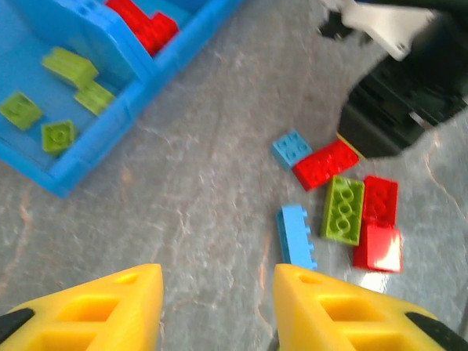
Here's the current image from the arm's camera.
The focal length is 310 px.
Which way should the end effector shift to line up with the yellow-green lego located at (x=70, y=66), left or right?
left
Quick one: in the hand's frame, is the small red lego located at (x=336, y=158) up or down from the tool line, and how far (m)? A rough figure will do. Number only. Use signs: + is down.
0.07
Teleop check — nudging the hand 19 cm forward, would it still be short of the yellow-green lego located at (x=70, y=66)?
yes
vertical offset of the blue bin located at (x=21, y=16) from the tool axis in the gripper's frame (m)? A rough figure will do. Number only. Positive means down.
-0.07
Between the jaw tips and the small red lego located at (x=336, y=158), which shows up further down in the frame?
the jaw tips
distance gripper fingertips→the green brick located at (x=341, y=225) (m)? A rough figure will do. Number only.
0.25
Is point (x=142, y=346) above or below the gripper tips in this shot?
below
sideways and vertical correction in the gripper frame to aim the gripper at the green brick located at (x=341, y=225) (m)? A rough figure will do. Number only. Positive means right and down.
[0.13, 0.12]
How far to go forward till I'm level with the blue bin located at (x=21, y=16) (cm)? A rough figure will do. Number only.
36
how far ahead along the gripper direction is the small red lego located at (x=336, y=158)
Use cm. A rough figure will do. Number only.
23
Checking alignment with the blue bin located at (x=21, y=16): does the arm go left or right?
left
